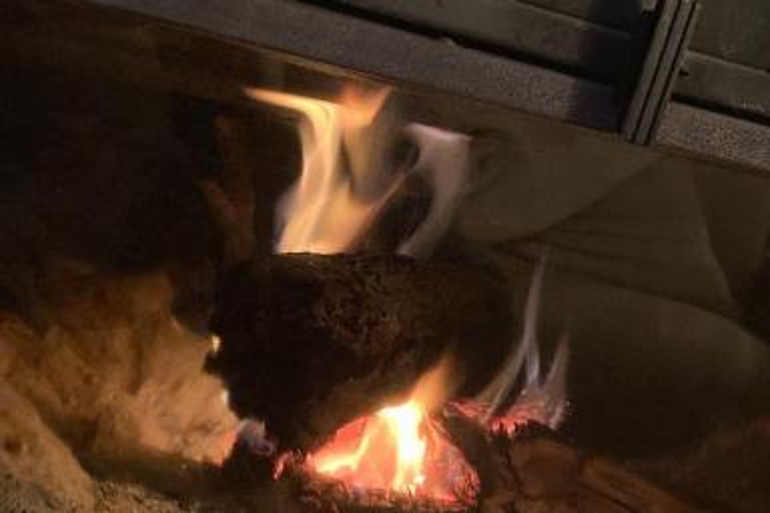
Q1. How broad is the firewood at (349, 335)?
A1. 10.6 centimetres

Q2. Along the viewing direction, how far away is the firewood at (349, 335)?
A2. 107.6 centimetres

